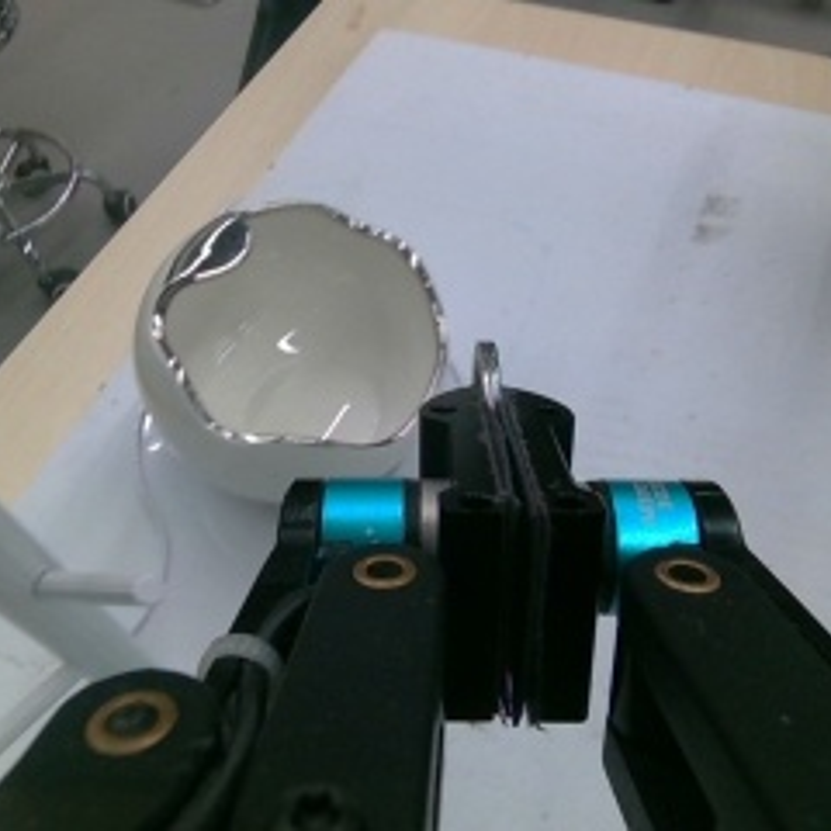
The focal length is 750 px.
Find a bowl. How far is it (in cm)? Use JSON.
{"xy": [289, 327], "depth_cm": 37.2}
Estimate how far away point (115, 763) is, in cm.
5.3
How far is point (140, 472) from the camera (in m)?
0.366
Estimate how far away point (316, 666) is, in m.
0.060
